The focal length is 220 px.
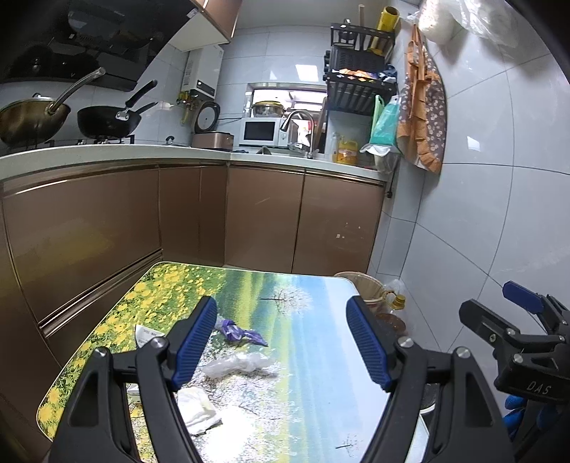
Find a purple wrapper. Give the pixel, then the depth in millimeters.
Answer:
(241, 333), 350 millimeters

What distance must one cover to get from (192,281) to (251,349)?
26.4 centimetres

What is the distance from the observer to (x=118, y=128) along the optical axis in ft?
1.981

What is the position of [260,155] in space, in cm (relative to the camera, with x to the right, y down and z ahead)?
(-12.0, -46.9, 115.7)

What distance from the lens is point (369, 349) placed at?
0.259ft

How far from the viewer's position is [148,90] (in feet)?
1.629

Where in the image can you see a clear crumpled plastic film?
(239, 363)

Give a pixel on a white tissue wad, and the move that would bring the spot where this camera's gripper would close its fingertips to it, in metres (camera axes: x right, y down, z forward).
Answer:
(198, 410), offset (-0.108, 0.186, 0.073)

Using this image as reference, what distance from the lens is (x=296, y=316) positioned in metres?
0.446

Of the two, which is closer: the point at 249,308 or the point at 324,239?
the point at 249,308

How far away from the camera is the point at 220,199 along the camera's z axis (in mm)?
1208

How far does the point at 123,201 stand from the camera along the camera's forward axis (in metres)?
0.522

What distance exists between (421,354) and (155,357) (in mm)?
98

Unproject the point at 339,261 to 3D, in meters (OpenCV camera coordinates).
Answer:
(0.341, 0.130, 1.268)

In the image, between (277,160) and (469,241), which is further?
(277,160)

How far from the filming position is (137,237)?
0.609 metres

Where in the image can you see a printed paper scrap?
[148, 335]

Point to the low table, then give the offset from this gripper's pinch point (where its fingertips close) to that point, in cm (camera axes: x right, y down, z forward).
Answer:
(314,342), offset (6.0, 15.8, 24.5)

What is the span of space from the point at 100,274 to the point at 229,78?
73.74 inches

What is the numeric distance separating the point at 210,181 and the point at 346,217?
75.8 cm

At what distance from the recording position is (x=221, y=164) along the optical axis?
1.128 meters

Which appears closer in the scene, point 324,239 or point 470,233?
point 470,233
